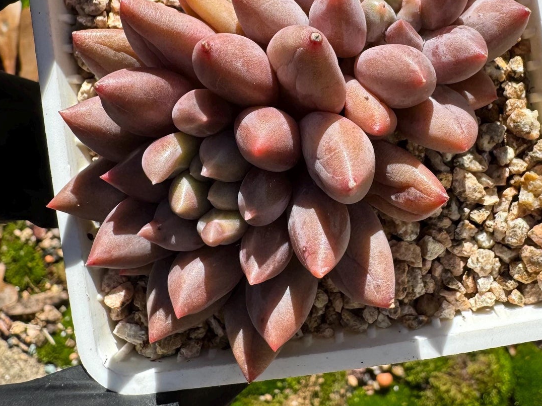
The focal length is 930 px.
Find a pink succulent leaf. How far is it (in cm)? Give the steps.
Pixel: (317, 228)
Opposite edges: (307, 177), (326, 274)
Size in the image = sqrt((326 - 307)**2 + (274 - 177)**2) = 99 px
Actual size ~ 1.6 cm
Distance = focal length * actual size / size in the image = 930 * 1.6 / 99 = 15.0 cm
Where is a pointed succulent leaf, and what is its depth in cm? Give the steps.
Pixel: (365, 261)
Opposite edges: (362, 201), (369, 305)
Size in the image = sqrt((369 - 362)**2 + (305 - 201)**2) = 104 px
Actual size ~ 1.9 cm
Distance = focal length * actual size / size in the image = 930 * 1.9 / 104 = 17.0 cm
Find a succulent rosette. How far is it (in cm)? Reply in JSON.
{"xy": [287, 112], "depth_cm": 16.3}
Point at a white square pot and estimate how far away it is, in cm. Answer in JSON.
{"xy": [539, 96], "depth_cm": 18.9}
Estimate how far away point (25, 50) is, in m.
0.287
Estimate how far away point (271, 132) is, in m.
0.152
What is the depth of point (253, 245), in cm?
16.0
